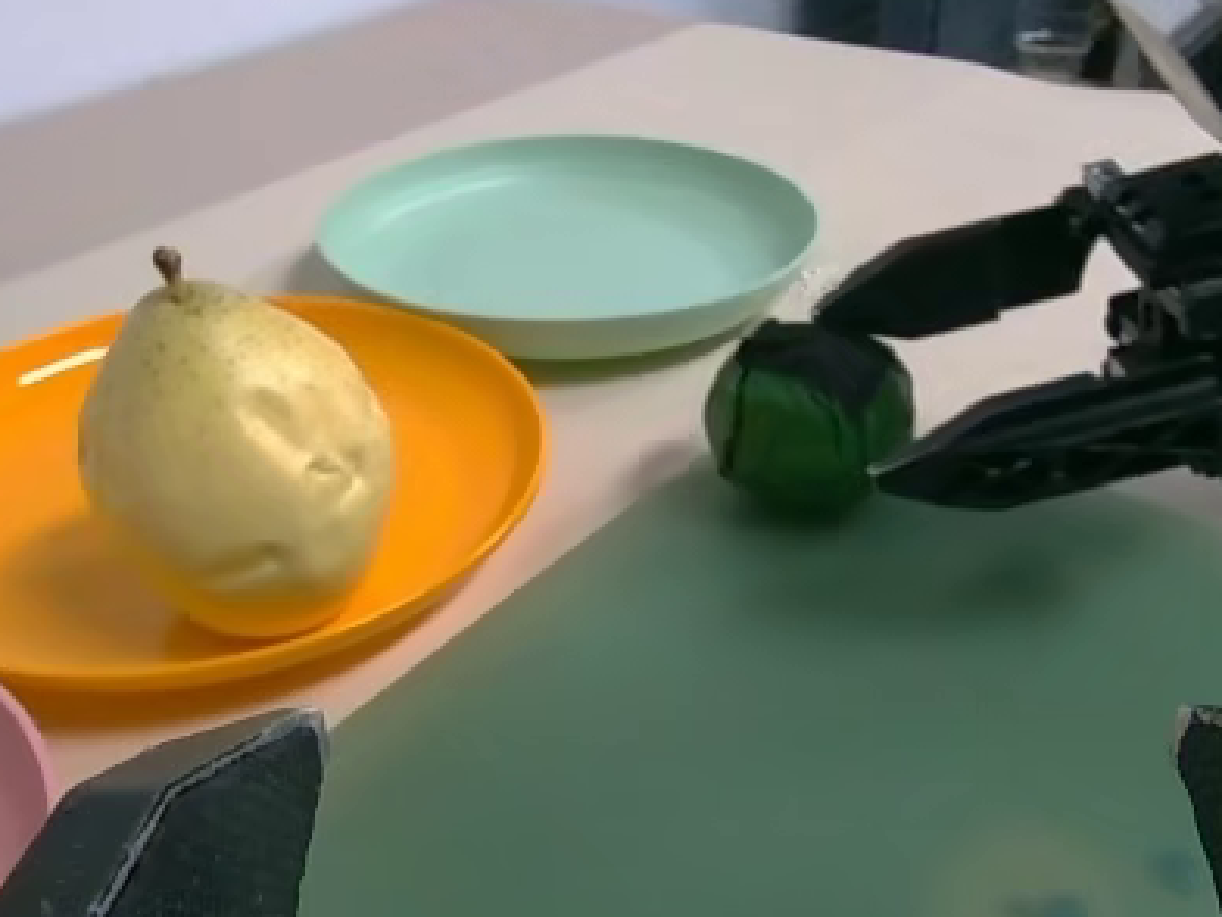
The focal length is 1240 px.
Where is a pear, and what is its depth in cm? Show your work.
Position in the image: (235, 435)
Endpoints: (93, 387), (376, 539)
Apparent size = sqrt((376 - 93)^2 + (539 - 387)^2) = 321 px
Physical size: about 7.0 cm
Depth = focal length * physical size / apparent size = 1240 * 7.0 / 321 = 27.0 cm
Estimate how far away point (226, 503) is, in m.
0.271
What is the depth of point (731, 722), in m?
0.285
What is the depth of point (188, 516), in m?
0.271
